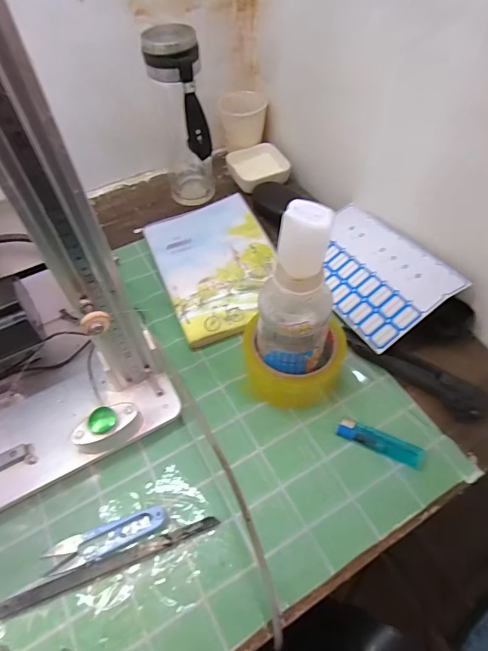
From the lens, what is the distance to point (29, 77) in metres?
0.182

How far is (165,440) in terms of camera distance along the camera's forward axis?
384 mm

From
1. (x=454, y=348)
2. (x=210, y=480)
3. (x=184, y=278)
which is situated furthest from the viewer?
(x=184, y=278)

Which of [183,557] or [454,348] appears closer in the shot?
[183,557]

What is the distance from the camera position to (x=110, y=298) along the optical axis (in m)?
0.301

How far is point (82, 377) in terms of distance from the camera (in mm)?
395

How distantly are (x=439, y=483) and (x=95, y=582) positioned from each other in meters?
0.298

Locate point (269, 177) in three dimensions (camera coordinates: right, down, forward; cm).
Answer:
(3.7, -21.6, 58.2)

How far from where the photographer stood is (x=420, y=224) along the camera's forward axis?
1.454ft

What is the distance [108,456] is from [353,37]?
493 millimetres

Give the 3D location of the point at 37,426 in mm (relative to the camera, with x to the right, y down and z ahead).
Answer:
(-194, 95, 376)

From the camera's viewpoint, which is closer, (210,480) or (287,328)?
(287,328)

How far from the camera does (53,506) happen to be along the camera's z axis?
1.155 ft

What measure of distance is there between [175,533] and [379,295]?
31.0 cm

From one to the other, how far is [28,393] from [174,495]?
0.178 m

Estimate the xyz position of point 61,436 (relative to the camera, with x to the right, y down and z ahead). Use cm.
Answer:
(-16.9, 10.2, 37.0)

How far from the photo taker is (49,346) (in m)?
0.422

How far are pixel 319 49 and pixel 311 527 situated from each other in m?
0.510

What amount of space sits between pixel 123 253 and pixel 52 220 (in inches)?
11.96

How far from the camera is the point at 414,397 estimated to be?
0.401m

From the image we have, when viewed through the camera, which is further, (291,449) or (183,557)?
(291,449)

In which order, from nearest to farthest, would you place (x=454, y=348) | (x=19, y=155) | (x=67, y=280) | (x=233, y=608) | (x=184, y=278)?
1. (x=19, y=155)
2. (x=67, y=280)
3. (x=233, y=608)
4. (x=454, y=348)
5. (x=184, y=278)

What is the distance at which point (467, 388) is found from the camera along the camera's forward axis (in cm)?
38.4
